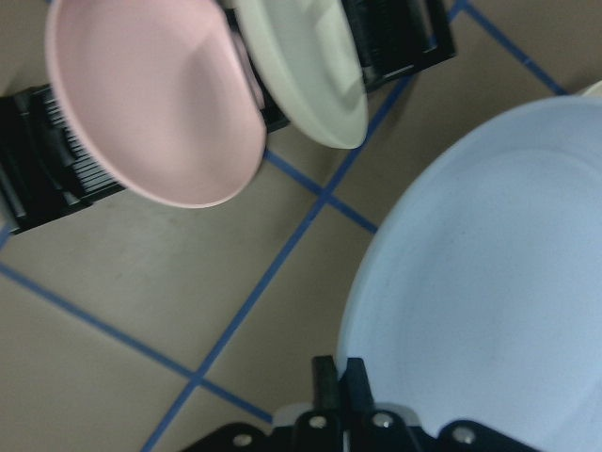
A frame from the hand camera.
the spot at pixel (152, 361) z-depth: 46.8 centimeters
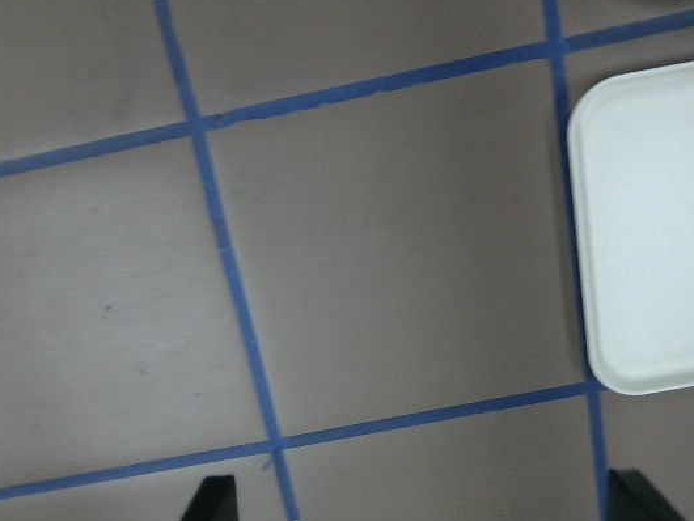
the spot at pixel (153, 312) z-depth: 44.3 centimeters
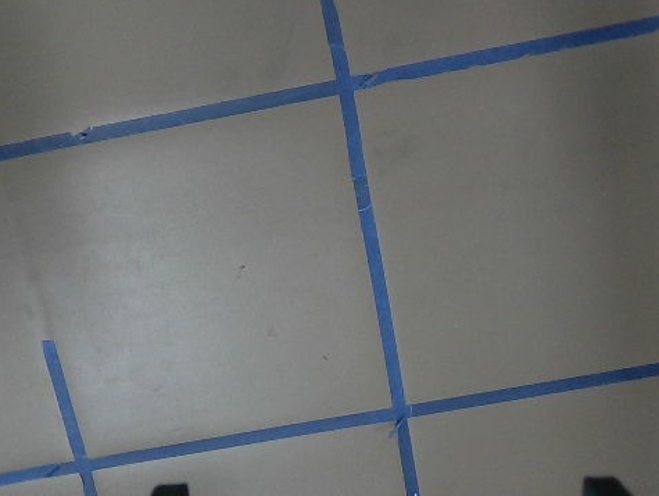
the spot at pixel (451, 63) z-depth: 43.4 centimeters
